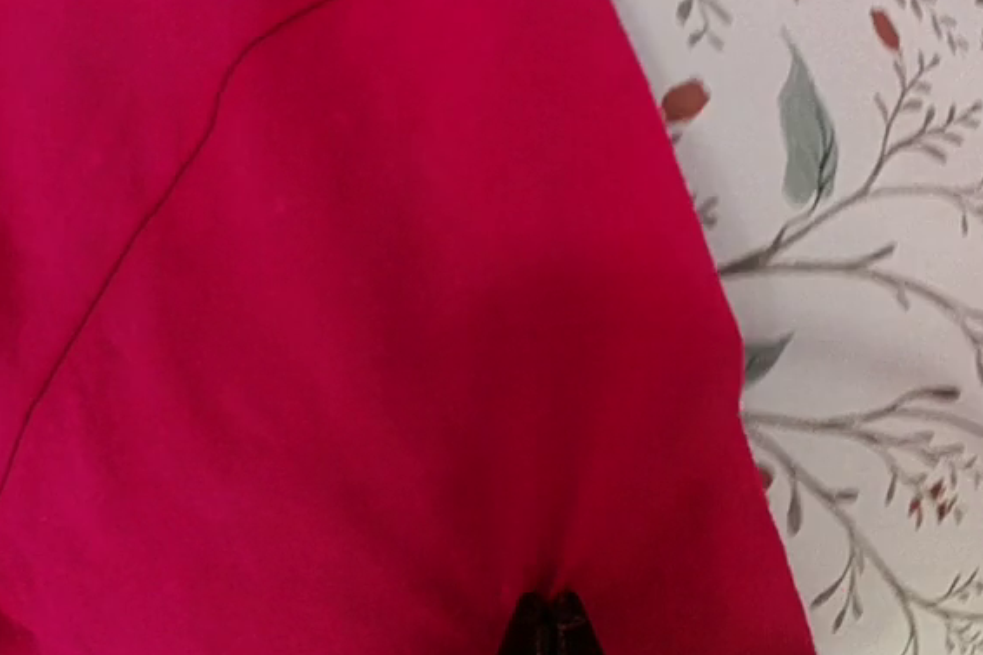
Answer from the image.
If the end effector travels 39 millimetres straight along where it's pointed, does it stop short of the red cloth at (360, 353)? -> no
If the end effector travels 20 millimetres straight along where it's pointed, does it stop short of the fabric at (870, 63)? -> yes
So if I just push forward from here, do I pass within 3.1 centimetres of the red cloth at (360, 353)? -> no
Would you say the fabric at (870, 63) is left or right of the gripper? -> Pretty sure it's right.
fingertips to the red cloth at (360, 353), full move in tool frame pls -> Shift 30 millimetres left, 42 millimetres up and 19 millimetres forward.
